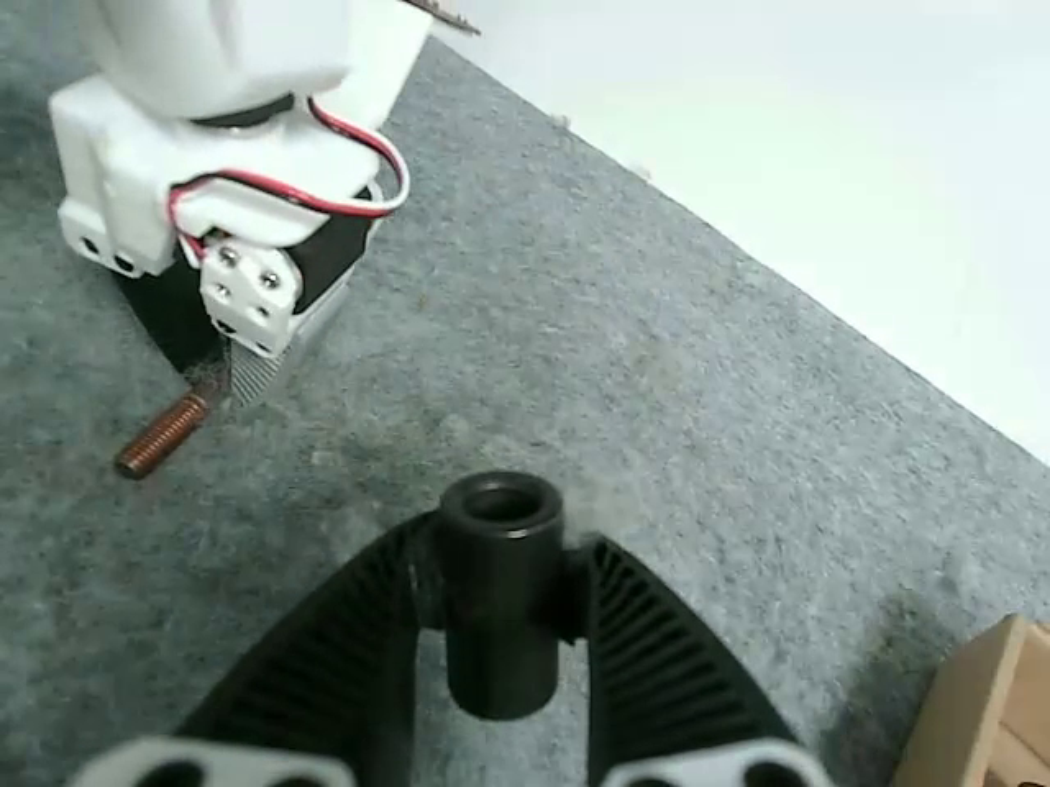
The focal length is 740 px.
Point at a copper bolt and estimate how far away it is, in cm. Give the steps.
Pixel: (173, 427)
Edges: (122, 475), (204, 397)
Span in pixels = √((204 − 122)² + (475 − 397)²) = 113 px
Real span ≈ 3.2 cm
Distance = focal length × real span ÷ span in pixels = 740 × 3.2 ÷ 113 = 21.0 cm
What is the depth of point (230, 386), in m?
0.227
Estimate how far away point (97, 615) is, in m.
0.180
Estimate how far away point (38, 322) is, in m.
0.230
